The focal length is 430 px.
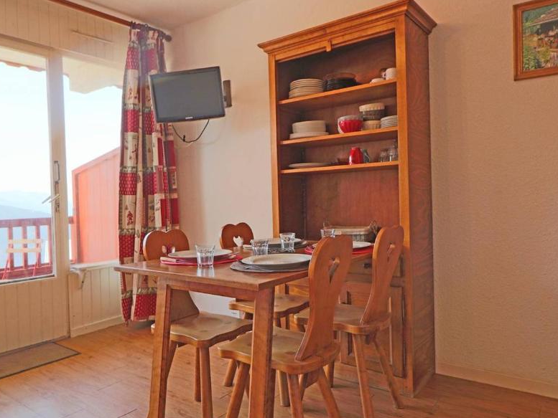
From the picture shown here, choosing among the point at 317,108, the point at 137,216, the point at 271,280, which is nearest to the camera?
the point at 271,280

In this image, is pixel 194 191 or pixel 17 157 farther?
pixel 194 191

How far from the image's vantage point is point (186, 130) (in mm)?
3785

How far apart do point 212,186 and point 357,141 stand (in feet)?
4.58

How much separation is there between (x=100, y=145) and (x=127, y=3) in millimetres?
1157

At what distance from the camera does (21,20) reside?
304 cm

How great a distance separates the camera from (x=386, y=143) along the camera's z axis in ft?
8.87

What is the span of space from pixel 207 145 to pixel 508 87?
2255 millimetres

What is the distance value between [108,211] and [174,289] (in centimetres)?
225

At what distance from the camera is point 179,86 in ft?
10.8

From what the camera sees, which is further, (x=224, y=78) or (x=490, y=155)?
(x=224, y=78)

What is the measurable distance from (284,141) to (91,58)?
1867 mm

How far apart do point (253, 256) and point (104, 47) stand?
104 inches

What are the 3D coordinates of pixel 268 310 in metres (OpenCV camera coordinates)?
(-0.03, 0.34, 1.45)

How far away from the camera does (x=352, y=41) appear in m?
2.44

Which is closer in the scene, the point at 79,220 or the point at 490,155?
the point at 490,155

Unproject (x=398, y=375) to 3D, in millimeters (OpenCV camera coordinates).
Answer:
(635, 883, 2281)

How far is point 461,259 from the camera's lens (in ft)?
8.04

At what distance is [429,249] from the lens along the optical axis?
8.18 ft

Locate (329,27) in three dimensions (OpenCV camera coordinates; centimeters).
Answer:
(28, -103, 247)

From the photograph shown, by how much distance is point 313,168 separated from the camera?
8.65ft

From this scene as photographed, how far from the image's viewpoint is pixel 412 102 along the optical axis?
2.31 m

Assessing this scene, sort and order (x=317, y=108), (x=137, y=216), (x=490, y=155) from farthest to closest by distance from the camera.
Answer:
(x=137, y=216) → (x=317, y=108) → (x=490, y=155)
